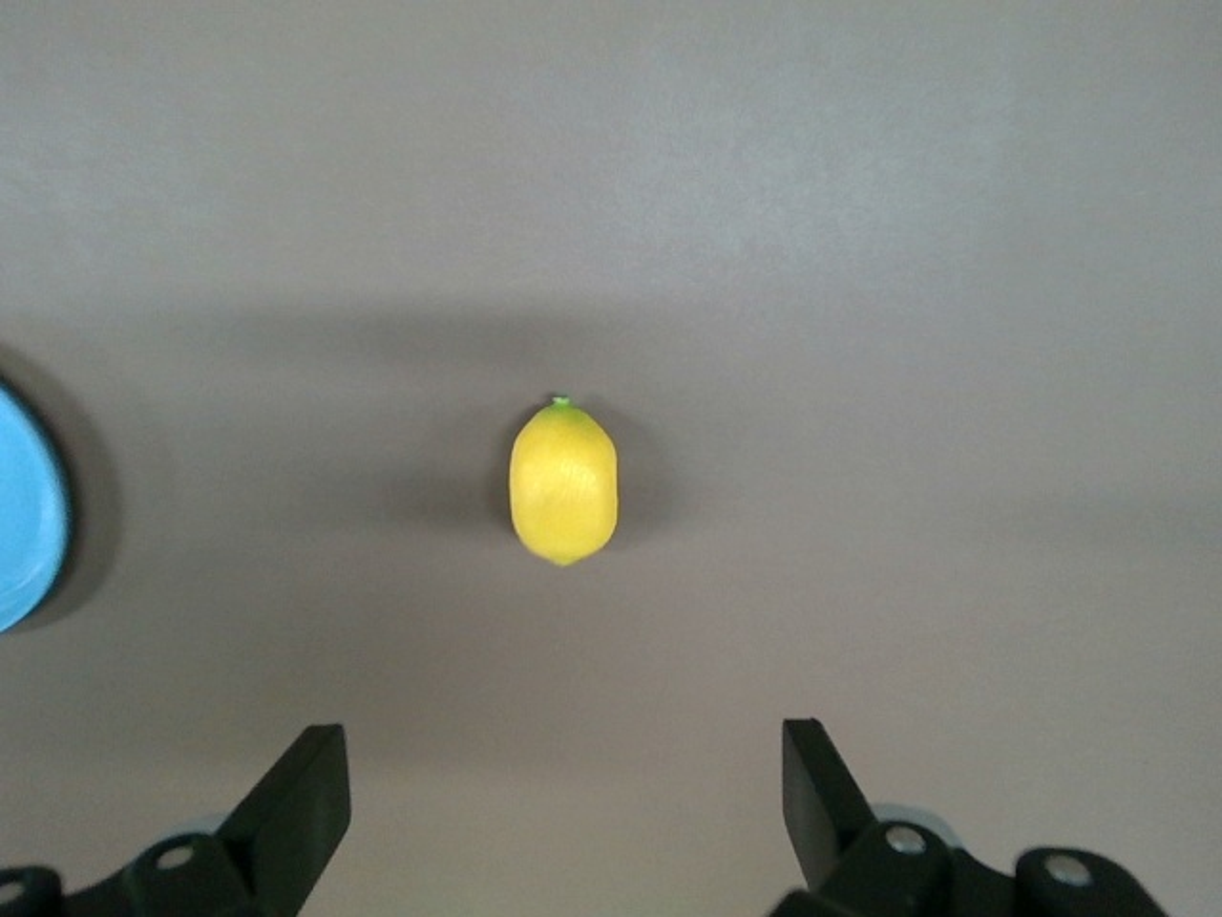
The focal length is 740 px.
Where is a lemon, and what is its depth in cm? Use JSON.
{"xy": [562, 463], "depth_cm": 38.4}
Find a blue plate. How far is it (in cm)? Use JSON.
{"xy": [35, 520], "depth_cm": 44.2}
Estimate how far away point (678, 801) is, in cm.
50.6
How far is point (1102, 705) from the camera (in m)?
0.48
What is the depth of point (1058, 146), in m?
0.39
